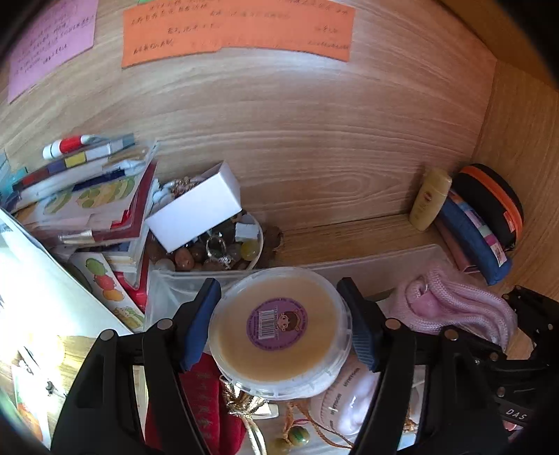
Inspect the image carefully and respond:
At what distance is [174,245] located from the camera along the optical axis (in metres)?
0.156

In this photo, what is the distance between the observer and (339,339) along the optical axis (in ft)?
0.265

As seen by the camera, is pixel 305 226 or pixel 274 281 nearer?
pixel 274 281

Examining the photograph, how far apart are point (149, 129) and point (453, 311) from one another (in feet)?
0.973

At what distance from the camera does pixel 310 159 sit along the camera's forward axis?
0.225m

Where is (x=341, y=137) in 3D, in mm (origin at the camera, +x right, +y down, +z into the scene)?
(68, -98, 214)

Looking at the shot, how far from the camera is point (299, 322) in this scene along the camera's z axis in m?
0.091

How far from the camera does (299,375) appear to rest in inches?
2.86

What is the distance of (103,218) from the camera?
8.8cm

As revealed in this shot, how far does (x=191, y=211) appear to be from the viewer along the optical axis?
0.483 feet

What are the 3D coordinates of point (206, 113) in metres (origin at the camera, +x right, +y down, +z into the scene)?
(-0.065, -0.101, 0.164)

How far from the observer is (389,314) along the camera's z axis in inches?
5.83

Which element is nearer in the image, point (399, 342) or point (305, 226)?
point (399, 342)

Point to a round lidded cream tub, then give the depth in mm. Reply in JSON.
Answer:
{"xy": [280, 333], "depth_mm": 89}

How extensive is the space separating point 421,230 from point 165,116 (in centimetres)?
38.1

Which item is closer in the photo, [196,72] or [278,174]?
[196,72]

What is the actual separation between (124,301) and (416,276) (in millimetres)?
242
